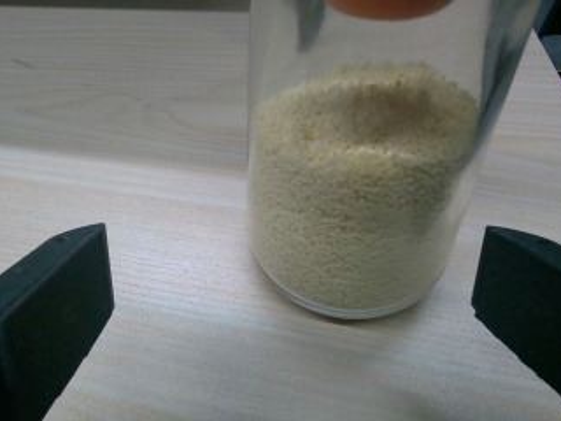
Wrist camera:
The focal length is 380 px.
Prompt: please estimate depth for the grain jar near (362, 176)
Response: about 0.060 meters

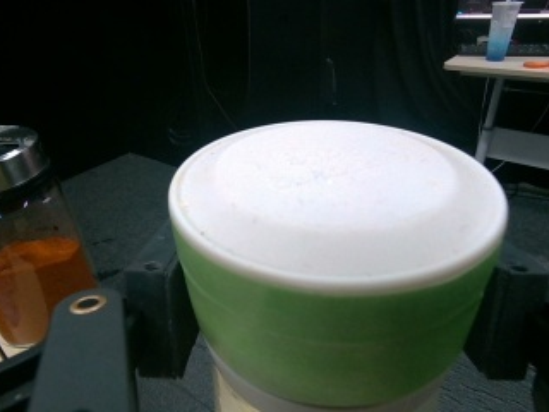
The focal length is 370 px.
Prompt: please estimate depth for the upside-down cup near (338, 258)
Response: about 0.055 meters

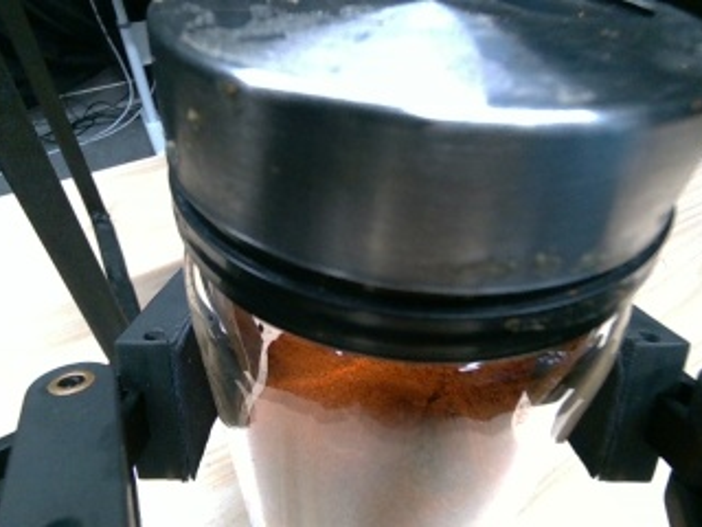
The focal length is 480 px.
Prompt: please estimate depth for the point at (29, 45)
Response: about 0.237 meters

